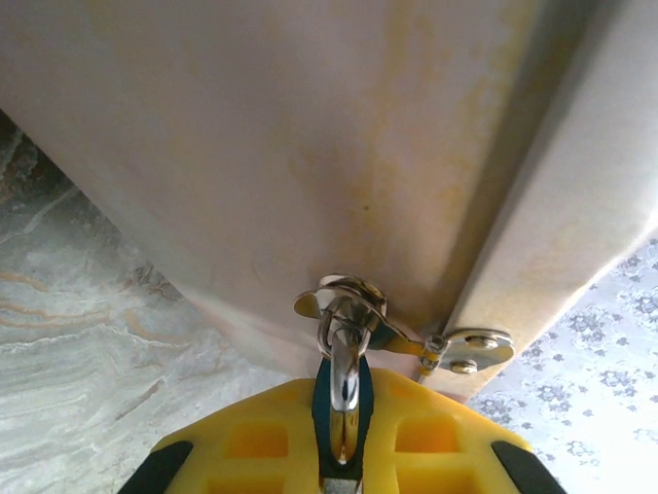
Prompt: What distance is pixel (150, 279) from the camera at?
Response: around 14.6 centimeters

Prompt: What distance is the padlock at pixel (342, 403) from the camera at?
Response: around 6.5 centimeters

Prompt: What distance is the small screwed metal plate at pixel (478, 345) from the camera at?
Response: around 7.7 centimeters

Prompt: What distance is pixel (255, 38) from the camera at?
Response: around 4.5 centimeters

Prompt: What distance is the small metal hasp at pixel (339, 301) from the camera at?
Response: around 7.7 centimeters

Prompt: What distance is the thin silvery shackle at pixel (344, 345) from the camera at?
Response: around 7.0 centimeters

